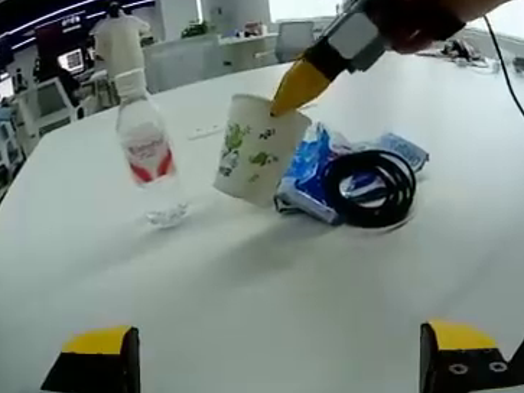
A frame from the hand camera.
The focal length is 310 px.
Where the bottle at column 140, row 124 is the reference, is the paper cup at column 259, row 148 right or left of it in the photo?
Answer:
Right.
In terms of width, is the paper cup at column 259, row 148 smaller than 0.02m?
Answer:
Nope.
